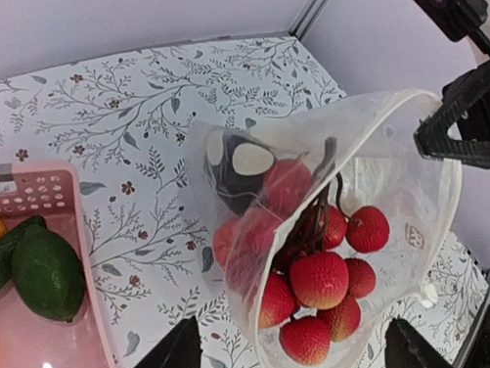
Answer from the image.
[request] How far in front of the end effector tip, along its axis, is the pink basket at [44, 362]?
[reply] about 5.0 cm
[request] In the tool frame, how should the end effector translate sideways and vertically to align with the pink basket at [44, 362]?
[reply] left: 22.8 cm / down: 16.6 cm
